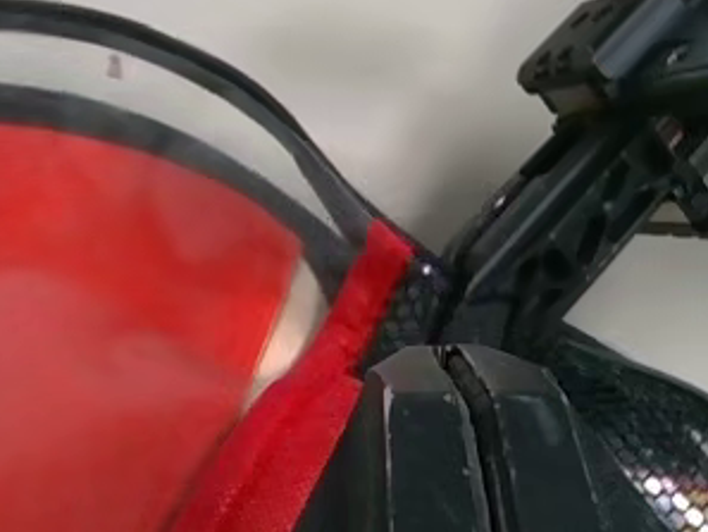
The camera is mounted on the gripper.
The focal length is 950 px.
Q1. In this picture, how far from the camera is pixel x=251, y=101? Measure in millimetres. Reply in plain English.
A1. Pixel x=251, y=101 sits 254 millimetres from the camera.

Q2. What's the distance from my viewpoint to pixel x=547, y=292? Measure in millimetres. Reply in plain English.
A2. From the viewpoint of this photo, pixel x=547, y=292 is 209 millimetres away.

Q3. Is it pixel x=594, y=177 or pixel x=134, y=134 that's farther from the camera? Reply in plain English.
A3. Given pixel x=594, y=177 and pixel x=134, y=134, the farther one from the lens is pixel x=134, y=134.

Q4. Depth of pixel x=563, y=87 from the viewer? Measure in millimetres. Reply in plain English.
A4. From where the picture was taken, pixel x=563, y=87 is about 215 millimetres away.

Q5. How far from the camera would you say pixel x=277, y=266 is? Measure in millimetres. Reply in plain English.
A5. From the lens, pixel x=277, y=266 is about 230 millimetres away.

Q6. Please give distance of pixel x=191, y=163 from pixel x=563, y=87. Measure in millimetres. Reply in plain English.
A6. From pixel x=191, y=163 to pixel x=563, y=87 it is 95 millimetres.

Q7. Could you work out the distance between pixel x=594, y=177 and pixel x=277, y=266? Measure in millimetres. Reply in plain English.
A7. Straight-line distance, pixel x=594, y=177 to pixel x=277, y=266: 77 millimetres.

